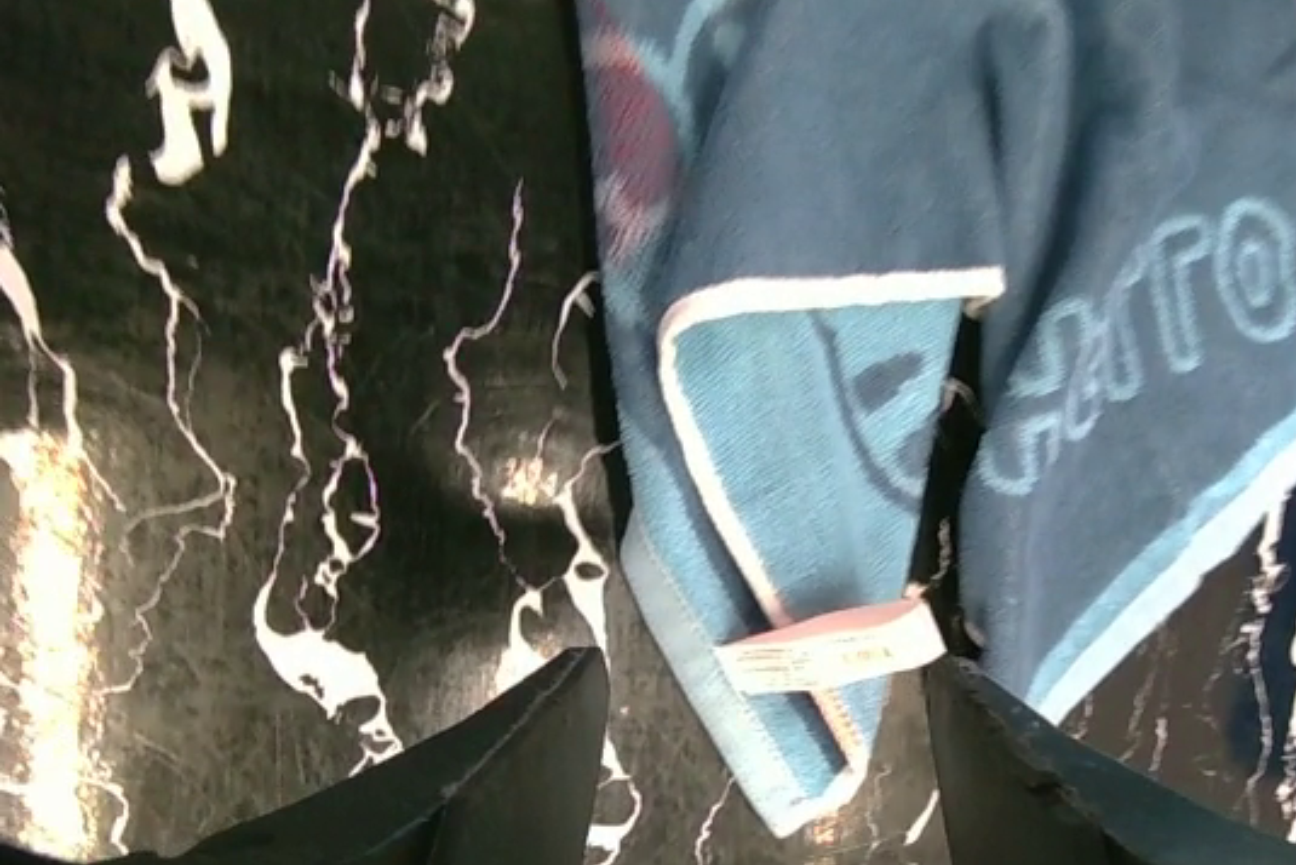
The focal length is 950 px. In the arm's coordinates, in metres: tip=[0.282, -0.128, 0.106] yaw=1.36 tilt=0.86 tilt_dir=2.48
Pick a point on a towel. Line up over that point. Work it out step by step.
Towel: pixel (1100, 165)
Spot straight below the gripper: (593, 597)
Error right in the picture ≈ 0.125 m
Error up in the picture ≈ 0.113 m
Picture right, in the arm's axes = (cos(yaw), sin(yaw)) = (cos(1.36), sin(1.36)) = (0.209, 0.978)
Picture up, in the arm's axes = (-sin(yaw), cos(yaw)) = (-0.978, 0.209)
Move = error right · picture right + error up · picture up = 0.125 · (0.209, 0.978) + 0.113 · (-0.978, 0.209) = (-0.084, 0.146) m
Goal = tip + move = (0.282, -0.128) + (-0.084, 0.146) = (0.198, 0.018) m
Distance to move = √((-0.084)² + 0.146²) = 0.168 m
Lined up before moving (within 0.02 m)? 0.168 ≥ 0.02, so no
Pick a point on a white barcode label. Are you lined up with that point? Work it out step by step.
White barcode label: pixel (853, 645)
Spot straight below the gripper: (593, 597)
Error right in the picture ≈ 0.053 m
Error up in the picture ≈ -0.010 m
Picture right, in the arm's axes = (cos(yaw), sin(yaw)) = (cos(1.36), sin(1.36)) = (0.209, 0.978)
Picture up, in the arm's axes = (-sin(yaw), cos(yaw)) = (-0.978, 0.209)
Move = error right · picture right + error up · picture up = 0.053 · (0.209, 0.978) + (-0.010) · (-0.978, 0.209) = (0.021, 0.050) m
Goal = tip + move = (0.282, -0.128) + (0.021, 0.050) = (0.303, -0.078) m
Distance to move = √(0.021² + 0.050²) = 0.054 m
Lined up (within 0.02 m)? 0.054 ≥ 0.02, so no
